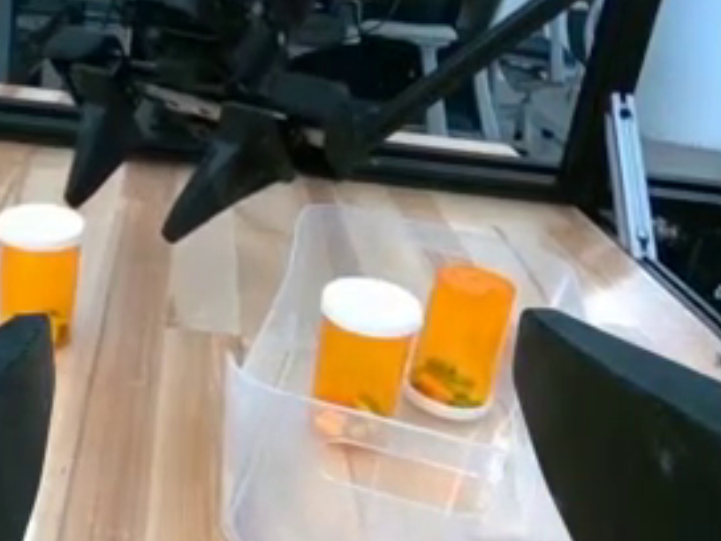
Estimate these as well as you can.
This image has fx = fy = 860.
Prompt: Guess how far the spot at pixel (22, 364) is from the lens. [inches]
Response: 3.5

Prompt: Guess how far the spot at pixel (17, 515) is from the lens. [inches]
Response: 3.5

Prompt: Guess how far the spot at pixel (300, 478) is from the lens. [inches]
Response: 13.1

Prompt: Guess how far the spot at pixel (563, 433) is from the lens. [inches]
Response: 3.9

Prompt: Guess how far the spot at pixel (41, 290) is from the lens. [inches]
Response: 16.8

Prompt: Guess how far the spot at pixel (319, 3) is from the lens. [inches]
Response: 17.9

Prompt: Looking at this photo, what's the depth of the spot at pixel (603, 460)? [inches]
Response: 3.6

